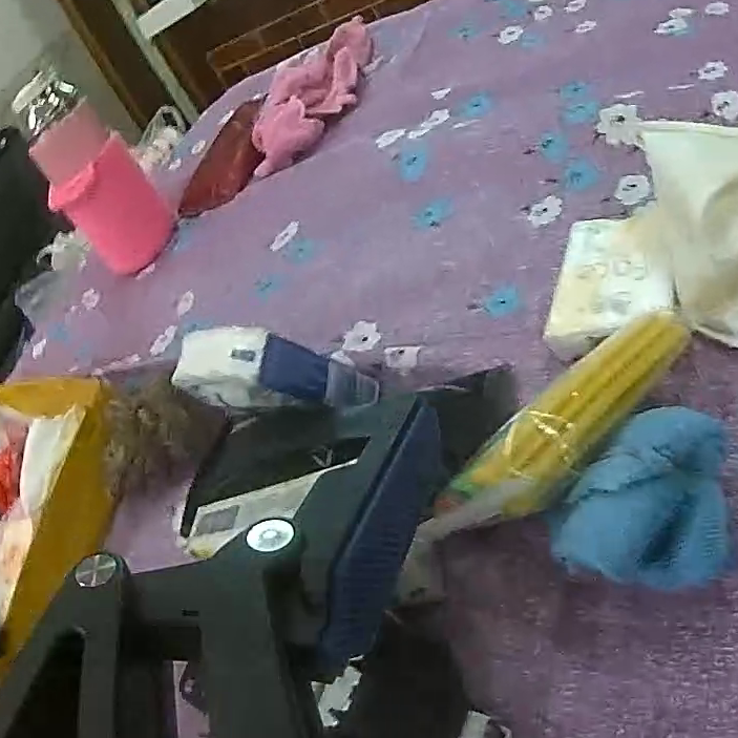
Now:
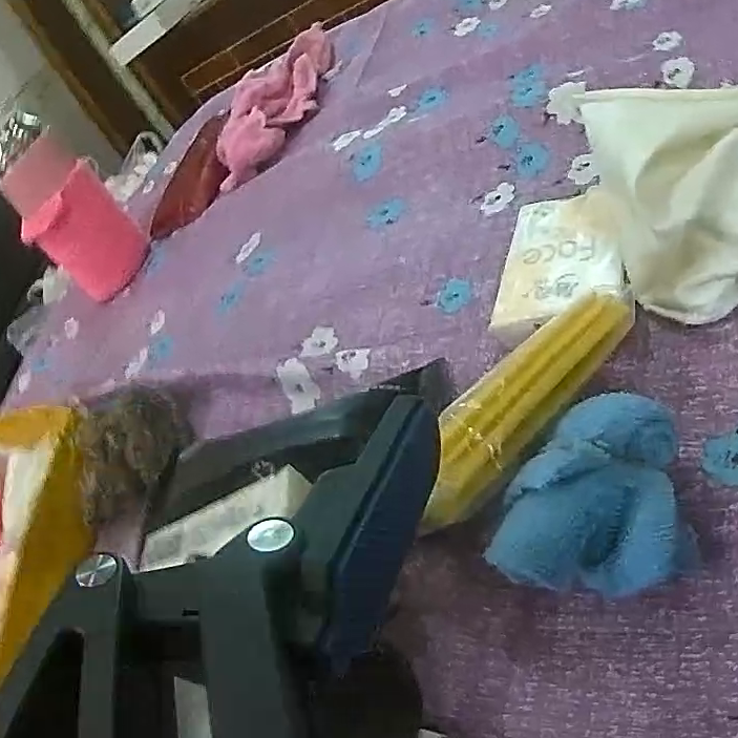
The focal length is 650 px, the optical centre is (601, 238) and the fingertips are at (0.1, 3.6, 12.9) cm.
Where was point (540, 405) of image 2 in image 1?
[606, 413]
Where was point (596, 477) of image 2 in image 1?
[661, 482]
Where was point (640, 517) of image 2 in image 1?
[695, 521]
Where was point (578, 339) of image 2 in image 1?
[641, 355]
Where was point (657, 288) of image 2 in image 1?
[707, 311]
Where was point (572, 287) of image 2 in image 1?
[626, 304]
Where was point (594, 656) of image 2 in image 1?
[634, 647]
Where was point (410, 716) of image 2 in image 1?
[457, 701]
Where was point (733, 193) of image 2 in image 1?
out of view
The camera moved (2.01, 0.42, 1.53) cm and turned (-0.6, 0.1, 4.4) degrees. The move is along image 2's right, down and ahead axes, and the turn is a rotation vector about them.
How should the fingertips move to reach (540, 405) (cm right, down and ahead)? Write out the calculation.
Match in image 1: (606, 413)
Lens distortion: small
With the camera's turn undone = (606, 413) rotated by (0.6, -0.1, -4.4) degrees = (618, 405)
Disparity in x = 618 − 540 = 78 px
Pixels from centre = 618 − 601 = 17 px
Depth = (focal length × move right − pixels from centre × move ahead) / disparity = (650 × 2.01 − 17 × 1.53) / 78 = (1306.5 − 26.01) / 78 = 1280.49 / 78 = 16.4 cm
Right of the camera = (x − centre x) × depth / focal length = (540 − 601) × 16.4 / 650 = -1.5 cm
Down from the camera = (y − centre y) × depth / focal length = (405 − 238) × 16.4 / 650 = 4.2 cm
From the fingertips = (right, down, depth) − fingertips = (-1.5, 4.2, 16.4) − (0.1, 3.6, 12.9) = (-1.6, 0.6, 3.5) cm
Between the fingers? no
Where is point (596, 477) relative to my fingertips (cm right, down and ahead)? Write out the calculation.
Match in image 1: (661, 482)
Lens distortion: small
With the camera's turn undone = (661, 482) rotated by (0.6, -0.1, -4.4) degrees = (678, 469)
Disparity in x = 678 − 596 = 82 px
Pixels from centre = 678 − 601 = 77 px
Depth = (focal length × move right − pixels from centre × move ahead) / disparity = (650 × 2.01 − 77 × 1.53) / 82 = (1306.5 − 117.81) / 82 = 1188.69 / 82 = 14.5 cm
Right of the camera ≈ -0.1 cm
Down from the camera ≈ 5.6 cm
From the fingertips = (right, down, depth) − fingertips = (-0.1, 5.6, 14.5) − (0.1, 3.6, 12.9) = (-0.2, 2.0, 1.6) cm
Between the fingers? no
